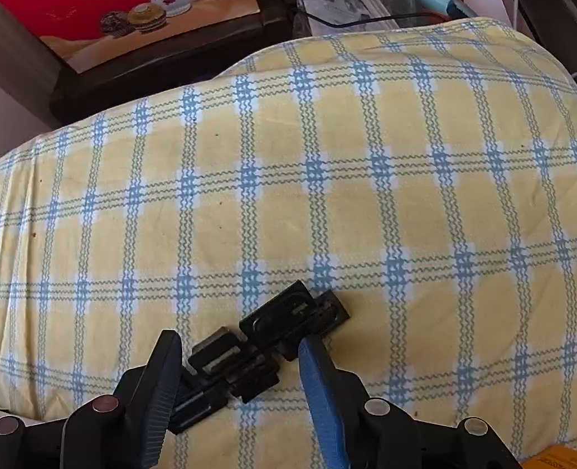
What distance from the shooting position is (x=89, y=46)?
41.2cm

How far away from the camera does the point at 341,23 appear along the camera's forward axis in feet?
1.161

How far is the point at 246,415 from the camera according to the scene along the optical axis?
0.404ft

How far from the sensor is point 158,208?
155 mm

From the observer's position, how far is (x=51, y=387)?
13.6 centimetres

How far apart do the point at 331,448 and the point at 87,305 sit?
0.441ft

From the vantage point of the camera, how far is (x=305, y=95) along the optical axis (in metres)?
0.158

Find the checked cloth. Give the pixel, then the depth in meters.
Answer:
(359, 193), 0.144 meters

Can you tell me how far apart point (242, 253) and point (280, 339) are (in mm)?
40

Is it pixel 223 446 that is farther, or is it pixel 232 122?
pixel 232 122

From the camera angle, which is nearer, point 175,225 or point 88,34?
point 175,225

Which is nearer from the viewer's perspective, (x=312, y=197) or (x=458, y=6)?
(x=312, y=197)

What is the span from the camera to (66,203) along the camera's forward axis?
16.5cm

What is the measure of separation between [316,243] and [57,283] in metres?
0.137

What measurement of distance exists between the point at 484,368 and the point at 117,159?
0.670 ft

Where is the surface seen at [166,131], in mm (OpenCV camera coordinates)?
(-62, -55, 167)

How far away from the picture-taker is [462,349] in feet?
0.393

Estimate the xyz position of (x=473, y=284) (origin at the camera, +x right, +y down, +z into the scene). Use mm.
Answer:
(77, 19, 126)
